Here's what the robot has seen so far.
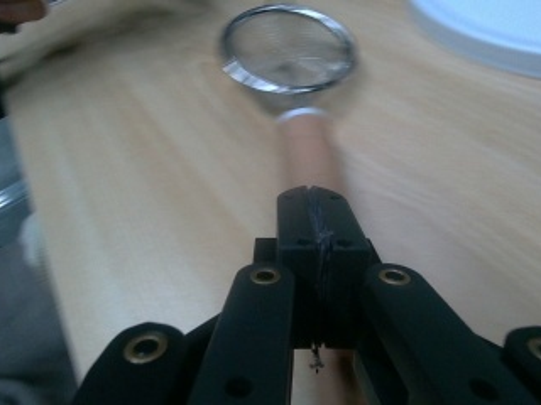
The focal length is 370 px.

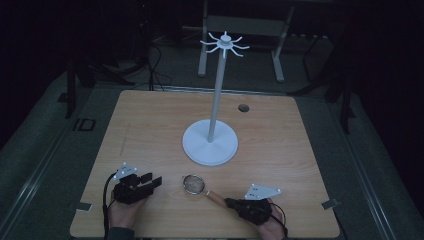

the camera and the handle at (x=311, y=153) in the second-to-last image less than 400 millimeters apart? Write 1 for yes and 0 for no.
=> 1
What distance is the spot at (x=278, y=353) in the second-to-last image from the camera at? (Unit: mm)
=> 52 millimeters
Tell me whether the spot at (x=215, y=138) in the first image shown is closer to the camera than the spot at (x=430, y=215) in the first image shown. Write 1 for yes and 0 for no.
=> 0
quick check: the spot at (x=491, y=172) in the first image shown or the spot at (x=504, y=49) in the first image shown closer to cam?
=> The spot at (x=491, y=172) in the first image shown
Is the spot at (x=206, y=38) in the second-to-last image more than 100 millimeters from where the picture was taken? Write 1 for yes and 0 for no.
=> 1
